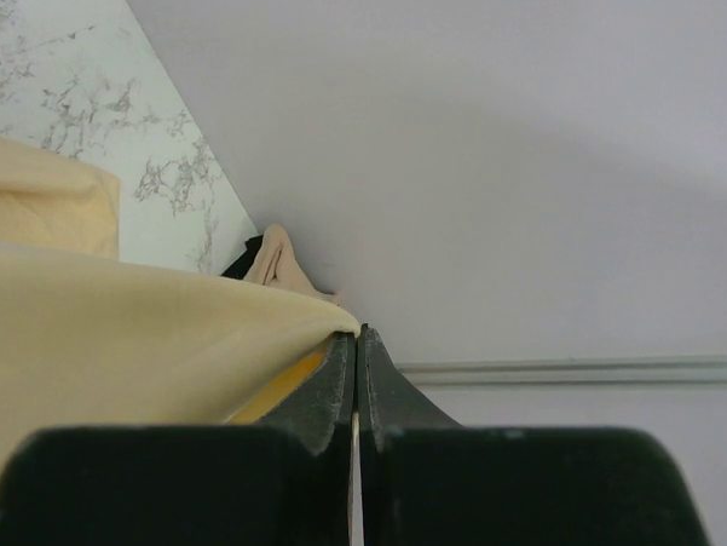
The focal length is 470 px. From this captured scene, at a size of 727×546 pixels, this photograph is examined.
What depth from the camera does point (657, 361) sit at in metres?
0.583

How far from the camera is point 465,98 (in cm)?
45.8

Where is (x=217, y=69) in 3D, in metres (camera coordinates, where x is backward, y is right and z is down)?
(-0.519, -0.162, -0.225)

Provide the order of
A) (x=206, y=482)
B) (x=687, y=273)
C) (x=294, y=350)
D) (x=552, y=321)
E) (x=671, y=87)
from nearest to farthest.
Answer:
(x=206, y=482), (x=294, y=350), (x=671, y=87), (x=687, y=273), (x=552, y=321)

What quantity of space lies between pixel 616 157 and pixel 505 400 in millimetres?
343

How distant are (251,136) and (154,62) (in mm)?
129

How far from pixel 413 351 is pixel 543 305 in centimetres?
21.0

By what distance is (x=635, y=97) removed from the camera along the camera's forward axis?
415 millimetres

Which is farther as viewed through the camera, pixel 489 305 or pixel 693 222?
pixel 489 305

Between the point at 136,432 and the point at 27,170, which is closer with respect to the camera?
the point at 136,432

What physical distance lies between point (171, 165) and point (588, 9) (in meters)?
0.438

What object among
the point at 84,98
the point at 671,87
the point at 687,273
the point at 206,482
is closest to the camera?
the point at 206,482

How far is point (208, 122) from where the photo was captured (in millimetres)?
566

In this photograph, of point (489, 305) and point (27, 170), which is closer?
point (27, 170)

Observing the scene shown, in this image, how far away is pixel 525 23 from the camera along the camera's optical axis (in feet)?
1.322

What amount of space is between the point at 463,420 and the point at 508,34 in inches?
18.45

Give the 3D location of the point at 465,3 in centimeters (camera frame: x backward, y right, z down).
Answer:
(-40.6, 8.8, -23.4)

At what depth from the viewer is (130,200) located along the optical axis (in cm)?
47.6

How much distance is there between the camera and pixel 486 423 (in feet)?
2.044

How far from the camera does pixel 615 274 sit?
0.531 m

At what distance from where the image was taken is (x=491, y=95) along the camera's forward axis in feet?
1.474

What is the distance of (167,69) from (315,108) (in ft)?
0.596

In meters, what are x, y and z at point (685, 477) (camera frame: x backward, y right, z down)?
(-0.506, 0.348, 0.221)
